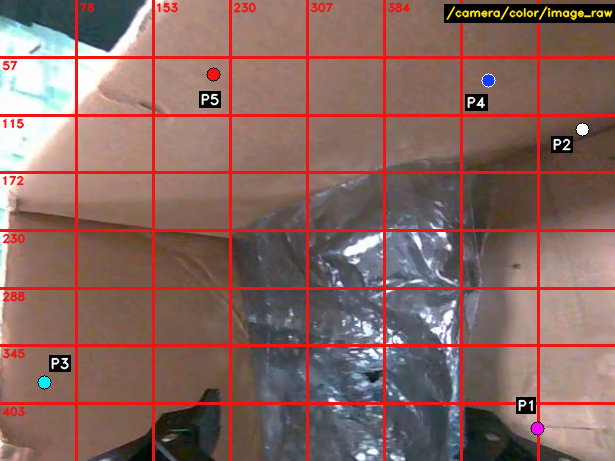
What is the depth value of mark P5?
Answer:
Somewhere near 11.7 centimetres.
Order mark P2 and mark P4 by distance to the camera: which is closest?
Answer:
Mark P4 is nearer.
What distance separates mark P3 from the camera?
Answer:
About 18.0 centimetres.
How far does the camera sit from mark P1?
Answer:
About 17.1 centimetres from the camera.
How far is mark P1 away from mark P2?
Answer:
Straight line: 12.3 centimetres.
